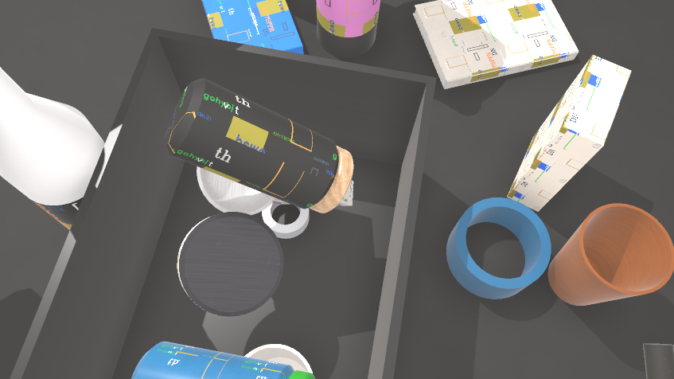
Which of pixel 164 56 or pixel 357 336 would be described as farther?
pixel 357 336

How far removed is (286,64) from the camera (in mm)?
505

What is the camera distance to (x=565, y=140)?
1.636 ft

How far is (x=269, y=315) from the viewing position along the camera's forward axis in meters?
0.57

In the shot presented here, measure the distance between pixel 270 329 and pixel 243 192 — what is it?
0.15 meters

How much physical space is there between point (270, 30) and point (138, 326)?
1.185ft

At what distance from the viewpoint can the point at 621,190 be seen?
64.0 centimetres

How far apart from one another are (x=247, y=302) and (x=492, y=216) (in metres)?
0.29

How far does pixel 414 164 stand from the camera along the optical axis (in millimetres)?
460

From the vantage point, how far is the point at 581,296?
21.47 inches

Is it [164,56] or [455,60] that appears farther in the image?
[455,60]

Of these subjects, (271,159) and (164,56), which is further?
(164,56)

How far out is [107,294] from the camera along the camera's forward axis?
50.0 cm

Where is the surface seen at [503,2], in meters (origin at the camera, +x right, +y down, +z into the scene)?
(0.216, -0.243, 0.723)

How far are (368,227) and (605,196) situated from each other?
27.6 cm

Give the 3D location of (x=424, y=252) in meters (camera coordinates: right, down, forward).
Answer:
(0.095, 0.068, 0.606)

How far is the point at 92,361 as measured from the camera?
0.49 metres
